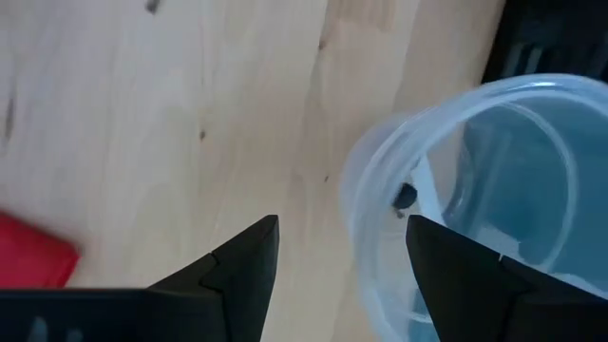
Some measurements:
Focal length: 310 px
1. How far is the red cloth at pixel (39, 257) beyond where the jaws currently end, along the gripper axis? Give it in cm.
Approx. 3 cm.
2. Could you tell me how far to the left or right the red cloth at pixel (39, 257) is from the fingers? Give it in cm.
Left by 14 cm.
